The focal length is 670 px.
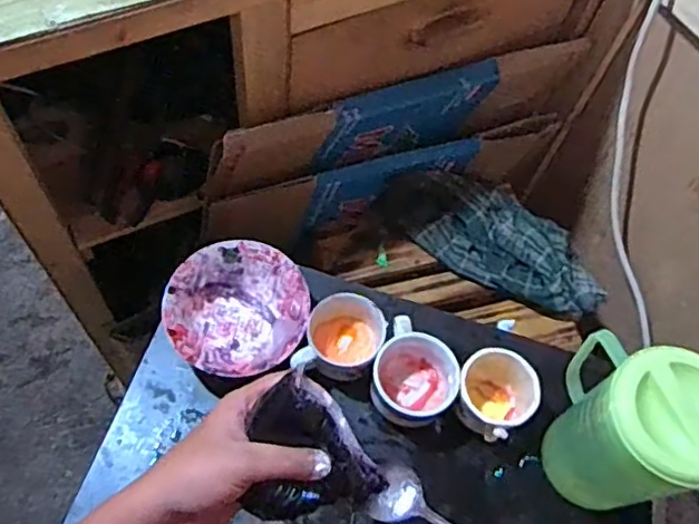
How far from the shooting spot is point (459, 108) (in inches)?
35.47

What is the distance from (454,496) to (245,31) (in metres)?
0.52

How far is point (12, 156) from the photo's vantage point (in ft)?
2.21

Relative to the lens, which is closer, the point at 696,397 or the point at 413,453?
the point at 696,397

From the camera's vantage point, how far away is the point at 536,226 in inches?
37.72

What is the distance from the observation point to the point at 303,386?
16.25 inches

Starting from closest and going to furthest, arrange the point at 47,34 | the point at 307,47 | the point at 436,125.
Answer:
the point at 47,34
the point at 307,47
the point at 436,125

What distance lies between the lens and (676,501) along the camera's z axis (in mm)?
693

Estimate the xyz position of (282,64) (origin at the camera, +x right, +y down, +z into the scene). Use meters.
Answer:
(-0.074, -0.215, 0.721)

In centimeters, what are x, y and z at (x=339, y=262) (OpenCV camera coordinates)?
(-1.8, 0.0, 97.0)

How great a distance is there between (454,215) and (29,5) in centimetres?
60.3

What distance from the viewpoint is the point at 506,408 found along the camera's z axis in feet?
2.44

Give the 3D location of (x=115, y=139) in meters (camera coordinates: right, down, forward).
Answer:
(-0.293, -0.152, 0.814)

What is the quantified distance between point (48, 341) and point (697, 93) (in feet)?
4.49

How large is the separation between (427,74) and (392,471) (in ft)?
1.84

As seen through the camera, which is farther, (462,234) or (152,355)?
(462,234)

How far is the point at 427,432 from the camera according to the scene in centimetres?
73.7

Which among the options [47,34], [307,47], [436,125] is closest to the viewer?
[47,34]

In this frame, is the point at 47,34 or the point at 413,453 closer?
the point at 47,34

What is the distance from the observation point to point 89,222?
84.0 cm

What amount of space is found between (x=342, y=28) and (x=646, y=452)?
50.6 centimetres

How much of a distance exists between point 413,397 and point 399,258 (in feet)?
0.87

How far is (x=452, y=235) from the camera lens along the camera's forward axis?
95.6cm
